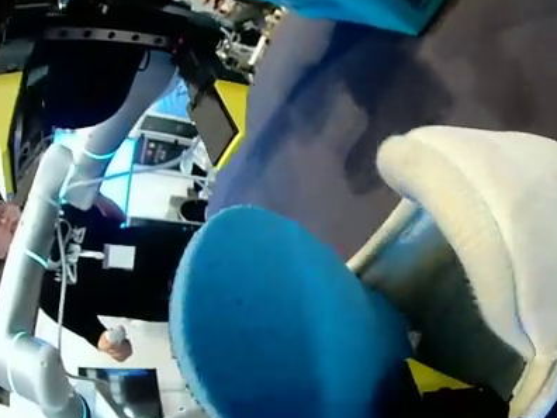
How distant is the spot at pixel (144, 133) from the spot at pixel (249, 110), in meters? 5.020 m.
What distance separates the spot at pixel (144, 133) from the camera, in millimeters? 4925 mm.
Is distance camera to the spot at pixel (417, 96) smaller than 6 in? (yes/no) No.
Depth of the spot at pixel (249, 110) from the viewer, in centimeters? 69.7 cm.
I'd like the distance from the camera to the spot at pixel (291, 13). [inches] 23.9 in.
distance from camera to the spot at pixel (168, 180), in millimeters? 3986 mm.
